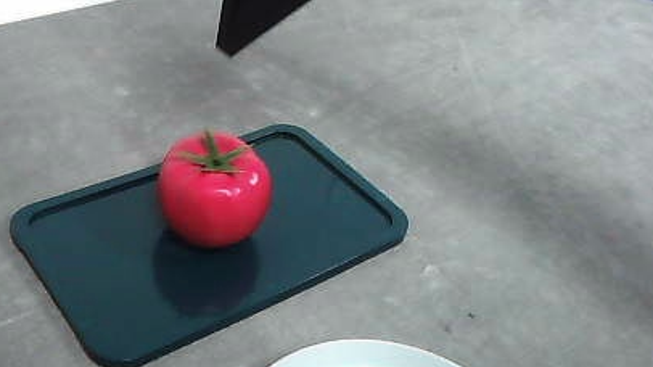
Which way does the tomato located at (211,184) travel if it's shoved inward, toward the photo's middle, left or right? right
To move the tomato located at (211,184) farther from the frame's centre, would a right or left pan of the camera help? right
